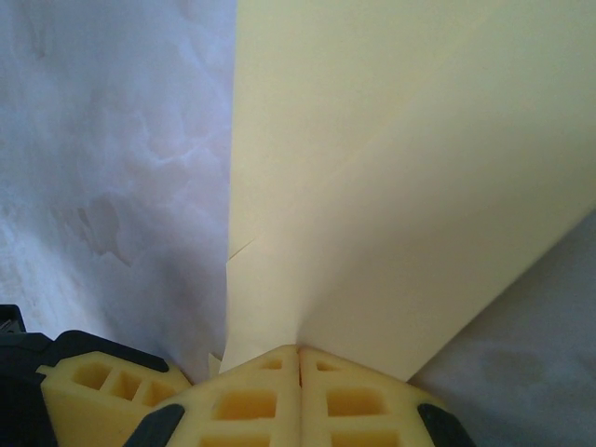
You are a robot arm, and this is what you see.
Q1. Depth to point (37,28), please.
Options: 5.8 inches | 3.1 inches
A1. 5.8 inches

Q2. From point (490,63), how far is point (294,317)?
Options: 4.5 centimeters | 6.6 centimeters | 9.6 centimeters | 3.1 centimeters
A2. 6.6 centimeters

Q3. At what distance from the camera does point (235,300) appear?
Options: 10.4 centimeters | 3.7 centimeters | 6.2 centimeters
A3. 10.4 centimeters

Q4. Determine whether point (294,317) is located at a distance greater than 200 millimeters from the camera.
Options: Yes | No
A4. No

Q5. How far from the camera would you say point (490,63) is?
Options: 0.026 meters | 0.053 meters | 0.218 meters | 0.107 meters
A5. 0.053 meters

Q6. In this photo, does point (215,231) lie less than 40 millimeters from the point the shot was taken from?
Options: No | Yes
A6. No

